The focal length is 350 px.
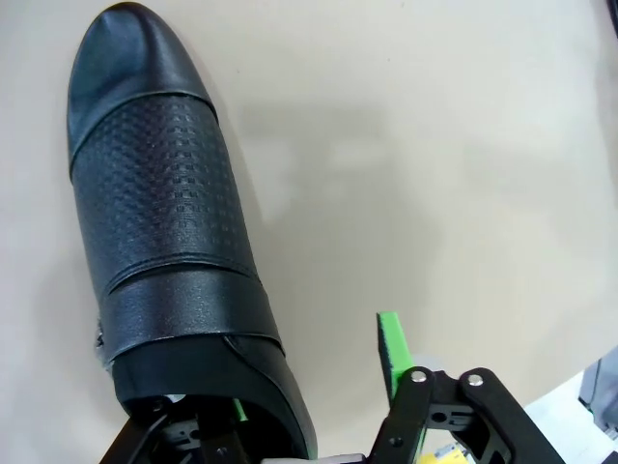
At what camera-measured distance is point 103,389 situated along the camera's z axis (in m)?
0.197

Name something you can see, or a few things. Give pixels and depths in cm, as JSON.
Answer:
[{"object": "black shoe", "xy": [165, 243], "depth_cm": 11.7}, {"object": "table", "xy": [435, 145], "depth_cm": 19.5}]

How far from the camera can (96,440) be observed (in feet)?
0.676

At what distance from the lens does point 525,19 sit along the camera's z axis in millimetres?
184

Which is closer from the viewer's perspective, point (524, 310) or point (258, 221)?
point (258, 221)

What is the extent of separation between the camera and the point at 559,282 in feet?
0.770

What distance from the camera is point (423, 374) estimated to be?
0.335 ft

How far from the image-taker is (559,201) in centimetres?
21.8

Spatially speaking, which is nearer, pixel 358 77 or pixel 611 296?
pixel 358 77

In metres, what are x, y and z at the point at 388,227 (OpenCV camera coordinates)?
(0.044, -0.006, 0.201)

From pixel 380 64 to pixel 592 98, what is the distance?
0.193 metres

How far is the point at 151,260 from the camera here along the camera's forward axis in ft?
0.373

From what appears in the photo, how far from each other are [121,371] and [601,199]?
344 millimetres

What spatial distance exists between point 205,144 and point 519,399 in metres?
0.323

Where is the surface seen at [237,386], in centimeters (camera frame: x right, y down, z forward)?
(-2.4, 4.7, 10.2)

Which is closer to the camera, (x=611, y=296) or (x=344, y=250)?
(x=344, y=250)

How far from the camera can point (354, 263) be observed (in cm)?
20.3

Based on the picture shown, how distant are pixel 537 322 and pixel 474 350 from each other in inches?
2.53
